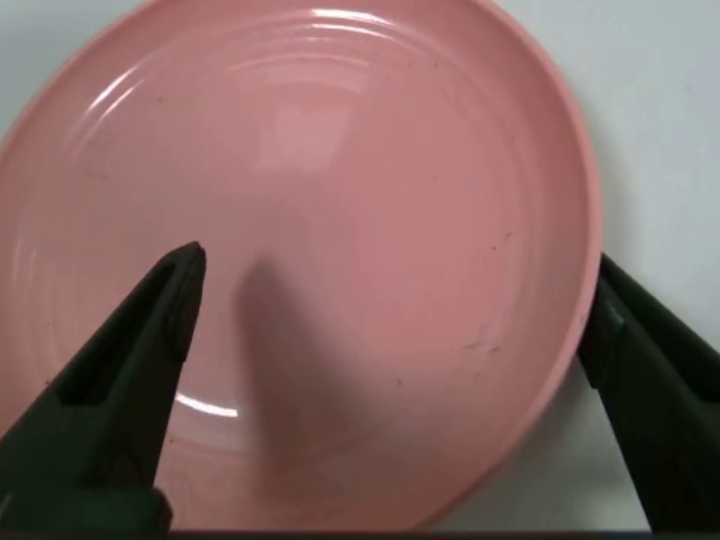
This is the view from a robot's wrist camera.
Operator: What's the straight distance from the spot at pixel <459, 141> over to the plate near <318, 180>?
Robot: About 38 millimeters, straight-line.
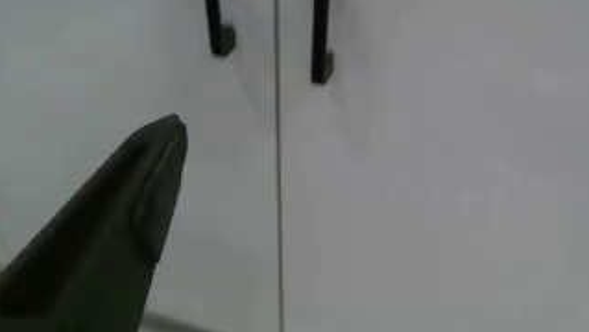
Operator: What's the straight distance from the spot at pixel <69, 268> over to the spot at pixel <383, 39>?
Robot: About 350 millimeters, straight-line.
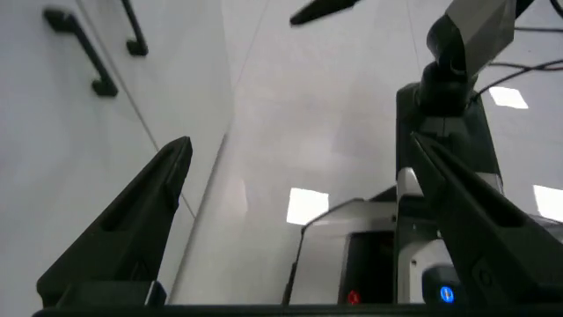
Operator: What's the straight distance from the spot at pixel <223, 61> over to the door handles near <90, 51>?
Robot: About 539 millimeters, straight-line.
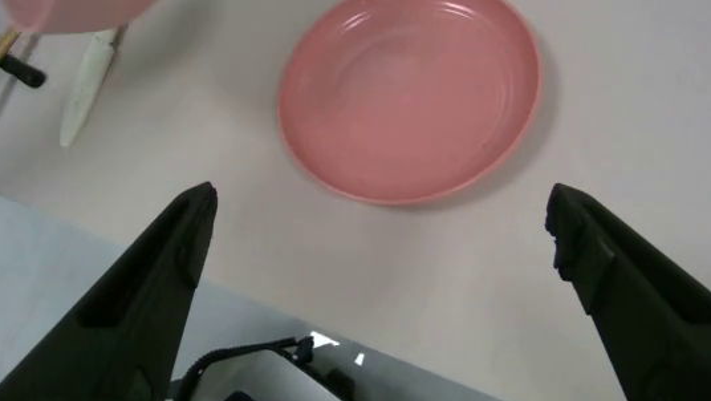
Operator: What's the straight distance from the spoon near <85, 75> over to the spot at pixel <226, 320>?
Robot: About 851 millimeters, straight-line.
